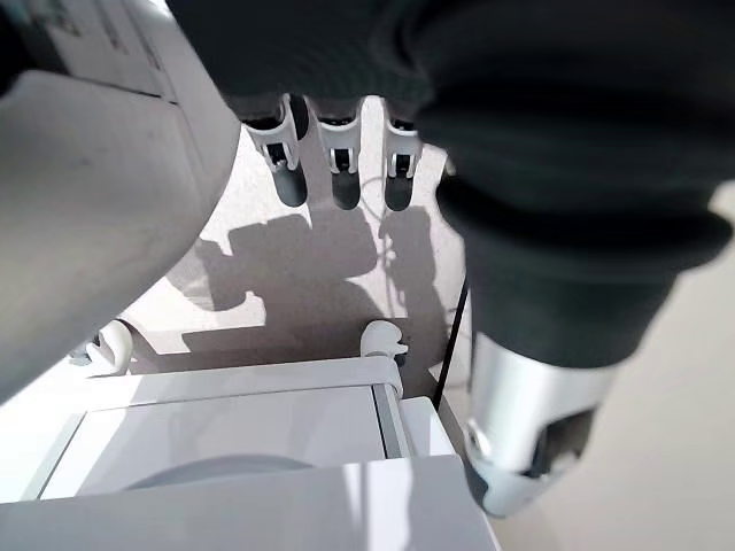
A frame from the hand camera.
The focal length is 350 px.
The camera sees pixel column 247, row 148 at a depth of 63.9 centimetres.
Relative to the camera, pixel column 383, row 307 sits at a depth of 76.6 centimetres.
From the lens, pixel column 276, row 274 is about 72.9 centimetres away.
